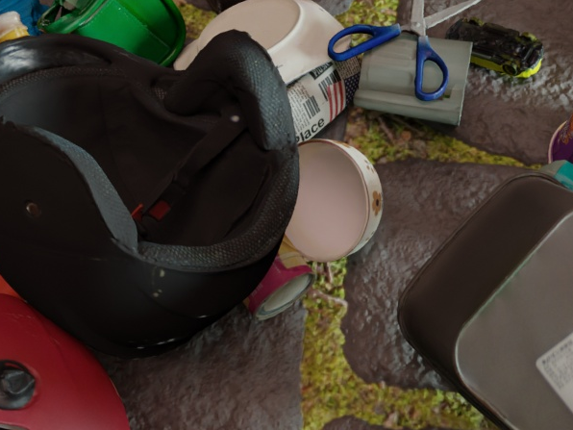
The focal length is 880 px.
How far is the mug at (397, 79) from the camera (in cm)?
86.3
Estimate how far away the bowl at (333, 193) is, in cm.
82.5
